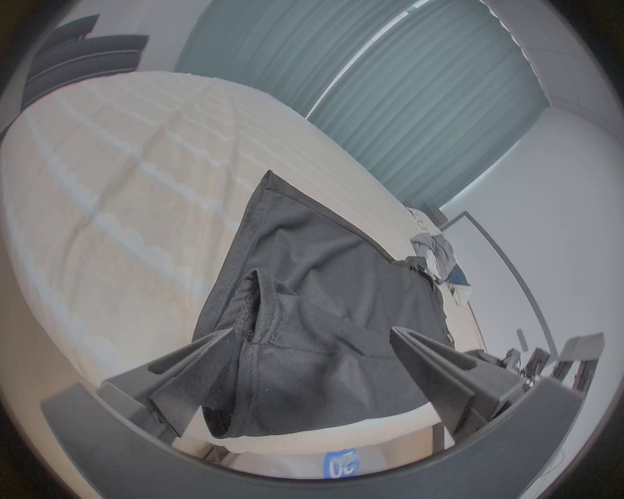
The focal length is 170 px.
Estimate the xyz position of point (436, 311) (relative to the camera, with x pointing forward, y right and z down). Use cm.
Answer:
(40.5, 36.6, 17.8)

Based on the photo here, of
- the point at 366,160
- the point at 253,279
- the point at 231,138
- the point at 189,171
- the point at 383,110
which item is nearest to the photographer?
the point at 253,279

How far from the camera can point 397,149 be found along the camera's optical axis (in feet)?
4.382

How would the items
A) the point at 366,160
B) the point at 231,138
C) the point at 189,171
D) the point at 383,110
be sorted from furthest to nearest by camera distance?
the point at 366,160 → the point at 383,110 → the point at 231,138 → the point at 189,171

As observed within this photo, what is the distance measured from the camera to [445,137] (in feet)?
3.731

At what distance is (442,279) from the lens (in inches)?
21.95

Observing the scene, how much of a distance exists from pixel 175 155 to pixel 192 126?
0.104 meters

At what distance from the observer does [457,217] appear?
136.4 centimetres

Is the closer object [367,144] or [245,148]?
[245,148]

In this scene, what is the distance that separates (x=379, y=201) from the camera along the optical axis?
68.8cm

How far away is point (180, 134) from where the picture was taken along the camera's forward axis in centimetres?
17.9

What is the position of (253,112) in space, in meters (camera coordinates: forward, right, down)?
(0.419, -0.179, -0.429)

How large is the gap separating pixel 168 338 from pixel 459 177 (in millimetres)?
2285

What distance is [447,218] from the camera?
1.499 metres

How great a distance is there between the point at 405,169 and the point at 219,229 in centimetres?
183.1

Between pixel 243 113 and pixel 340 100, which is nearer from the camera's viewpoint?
pixel 243 113

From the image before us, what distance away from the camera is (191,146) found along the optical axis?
181 mm

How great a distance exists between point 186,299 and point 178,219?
2.93 inches

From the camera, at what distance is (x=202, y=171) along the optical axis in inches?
6.83

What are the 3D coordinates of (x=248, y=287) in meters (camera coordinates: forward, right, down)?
(0.133, -0.052, 0.031)

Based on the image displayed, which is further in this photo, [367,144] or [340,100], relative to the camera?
[367,144]

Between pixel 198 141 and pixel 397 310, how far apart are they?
421 millimetres

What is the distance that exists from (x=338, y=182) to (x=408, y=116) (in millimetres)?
1404
